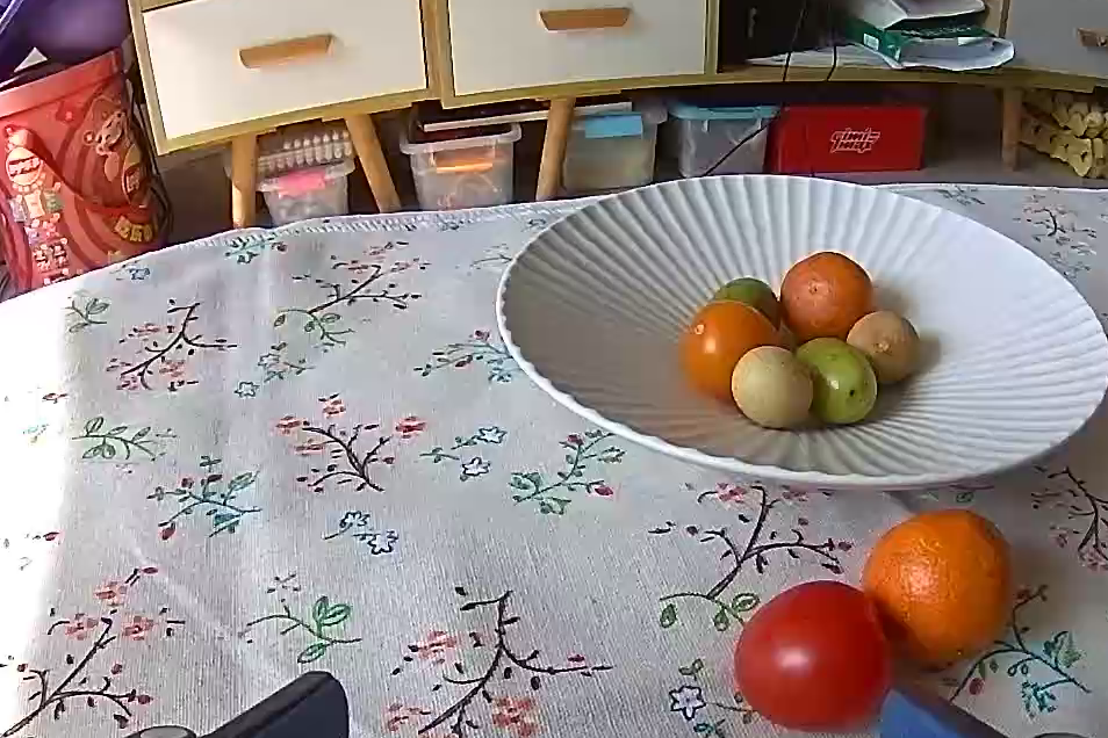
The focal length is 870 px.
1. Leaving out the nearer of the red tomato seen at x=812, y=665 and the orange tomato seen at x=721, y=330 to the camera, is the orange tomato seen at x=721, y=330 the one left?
yes
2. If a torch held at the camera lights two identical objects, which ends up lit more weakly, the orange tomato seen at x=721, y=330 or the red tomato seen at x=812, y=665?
the orange tomato
